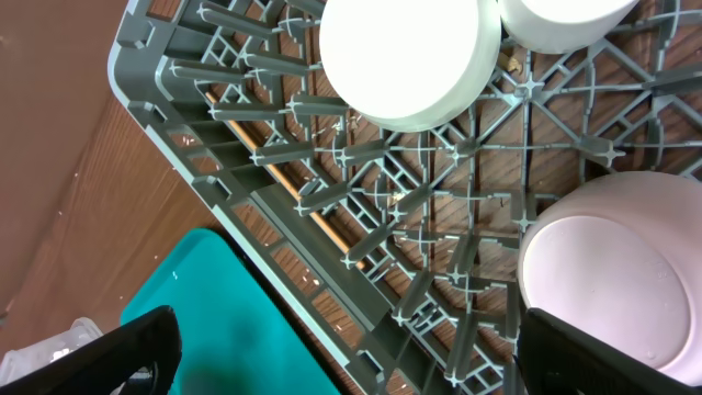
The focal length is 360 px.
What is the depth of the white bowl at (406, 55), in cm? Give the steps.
Physical size ≈ 10.6 cm
Edges: (324, 66), (494, 66)
Apparent size = 494 - 324 = 170 px
Distance = focal length * physical size / apparent size = 360 * 10.6 / 170 = 22.4 cm
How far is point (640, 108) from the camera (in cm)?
23.0
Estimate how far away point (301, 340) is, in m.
0.404
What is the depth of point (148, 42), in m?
0.312
